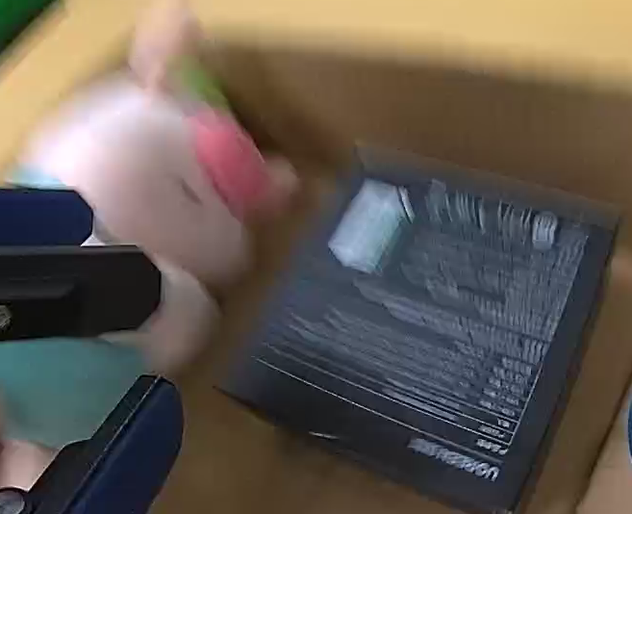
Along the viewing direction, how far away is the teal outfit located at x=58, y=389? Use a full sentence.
The camera depth at the teal outfit located at x=58, y=389 is 16 cm.

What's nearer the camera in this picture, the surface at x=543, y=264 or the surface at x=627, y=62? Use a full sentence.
Depth-wise, of the surface at x=543, y=264 and the surface at x=627, y=62, the nearer is the surface at x=543, y=264.

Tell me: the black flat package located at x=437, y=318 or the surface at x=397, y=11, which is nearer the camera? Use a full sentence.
In this photo, of the black flat package located at x=437, y=318 and the surface at x=397, y=11, the one closer to the camera is the black flat package located at x=437, y=318.

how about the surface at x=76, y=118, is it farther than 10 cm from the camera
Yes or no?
Yes.

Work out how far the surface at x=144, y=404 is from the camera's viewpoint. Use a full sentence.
Measured from the camera, the surface at x=144, y=404 is 10 cm away.

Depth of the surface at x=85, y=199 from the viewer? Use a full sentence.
The estimated depth of the surface at x=85, y=199 from the camera is 16 cm.

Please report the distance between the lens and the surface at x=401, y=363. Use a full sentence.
Looking through the camera, the surface at x=401, y=363 is about 15 cm away.

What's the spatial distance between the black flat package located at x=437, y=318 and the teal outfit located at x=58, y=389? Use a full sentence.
The distance from the black flat package located at x=437, y=318 to the teal outfit located at x=58, y=389 is 11 cm.

